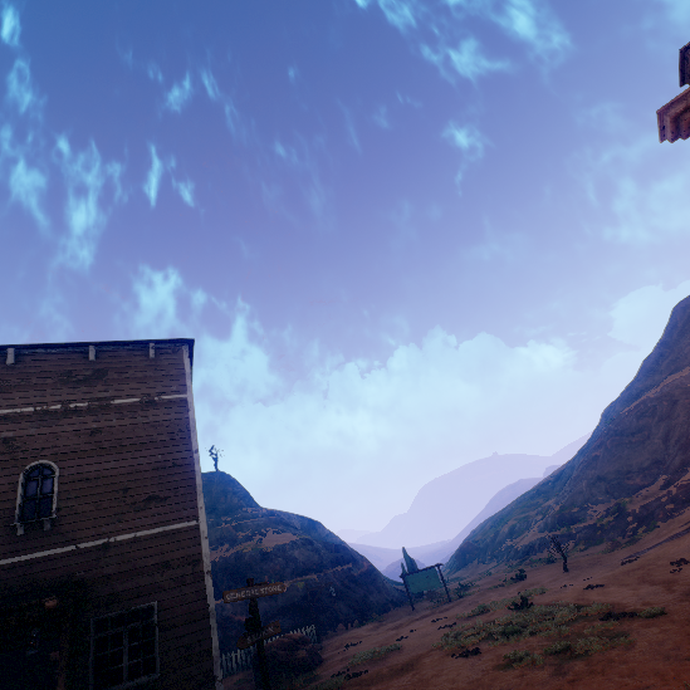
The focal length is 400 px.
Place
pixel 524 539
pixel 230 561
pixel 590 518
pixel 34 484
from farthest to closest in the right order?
pixel 524 539, pixel 590 518, pixel 230 561, pixel 34 484

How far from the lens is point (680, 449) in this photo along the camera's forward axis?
32495 mm

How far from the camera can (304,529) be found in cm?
5063

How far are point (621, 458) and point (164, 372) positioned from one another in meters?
42.2

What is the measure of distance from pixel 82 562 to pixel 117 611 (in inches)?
58.4

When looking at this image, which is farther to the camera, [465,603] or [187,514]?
[465,603]

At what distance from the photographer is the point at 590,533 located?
3247 centimetres

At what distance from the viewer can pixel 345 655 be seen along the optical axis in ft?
55.0

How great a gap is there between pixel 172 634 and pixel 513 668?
8014 mm

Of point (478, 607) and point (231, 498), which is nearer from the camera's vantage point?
point (478, 607)

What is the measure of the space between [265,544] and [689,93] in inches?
1448

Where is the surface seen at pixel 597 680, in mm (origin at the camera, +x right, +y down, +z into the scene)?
(4420, 5920, 7139)

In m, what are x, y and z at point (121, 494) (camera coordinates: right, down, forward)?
(-6.17, 4.12, 10.66)

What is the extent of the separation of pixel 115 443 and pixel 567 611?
14872 millimetres

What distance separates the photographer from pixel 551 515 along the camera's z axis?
40.9m

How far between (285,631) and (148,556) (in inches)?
719

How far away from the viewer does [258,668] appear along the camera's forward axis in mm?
15642

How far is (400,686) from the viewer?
10044 millimetres

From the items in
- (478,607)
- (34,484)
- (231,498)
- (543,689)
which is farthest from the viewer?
(231,498)

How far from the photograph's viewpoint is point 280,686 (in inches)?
527

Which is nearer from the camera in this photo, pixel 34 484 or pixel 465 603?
pixel 34 484

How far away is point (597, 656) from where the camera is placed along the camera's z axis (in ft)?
27.3

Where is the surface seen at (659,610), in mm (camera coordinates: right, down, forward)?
(7676, 6533, 10073)
